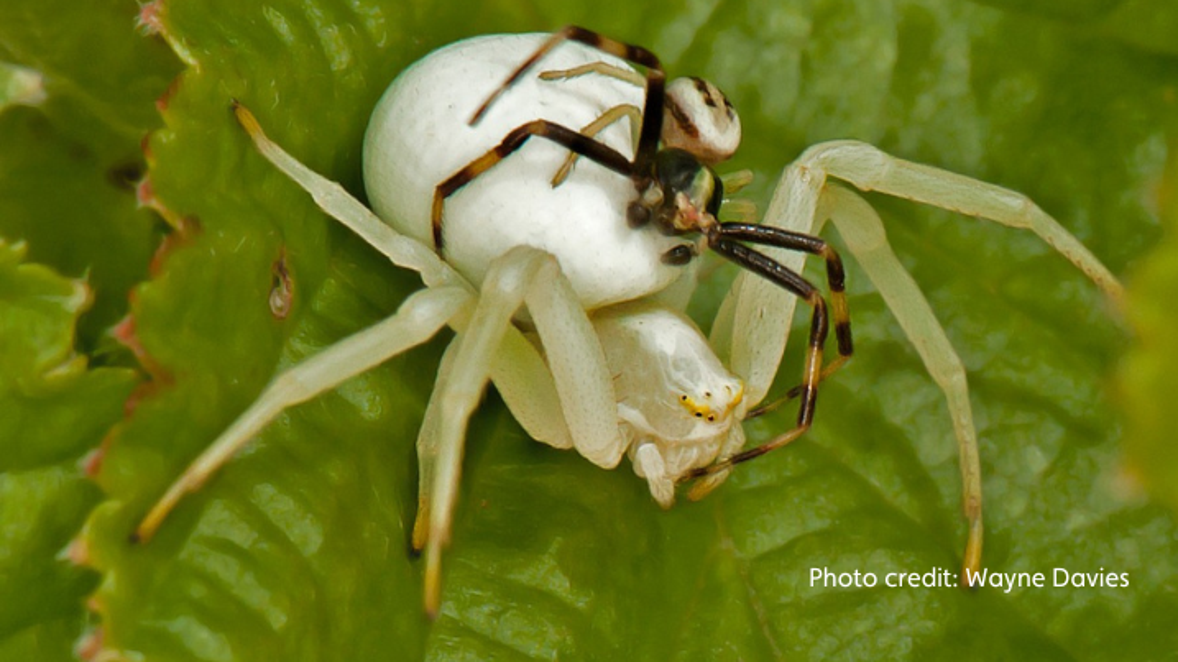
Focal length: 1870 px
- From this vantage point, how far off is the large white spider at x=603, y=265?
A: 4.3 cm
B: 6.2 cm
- A
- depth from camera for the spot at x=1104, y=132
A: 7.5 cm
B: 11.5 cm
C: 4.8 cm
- C
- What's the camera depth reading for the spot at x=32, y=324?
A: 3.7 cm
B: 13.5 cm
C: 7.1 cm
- A
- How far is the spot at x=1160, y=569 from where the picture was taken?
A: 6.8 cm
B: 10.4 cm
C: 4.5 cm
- C
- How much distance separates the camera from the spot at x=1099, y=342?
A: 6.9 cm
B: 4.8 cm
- B
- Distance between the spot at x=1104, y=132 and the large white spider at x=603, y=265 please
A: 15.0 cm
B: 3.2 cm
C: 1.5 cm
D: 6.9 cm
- C
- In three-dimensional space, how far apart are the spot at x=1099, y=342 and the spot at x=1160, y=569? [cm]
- 0.6 cm
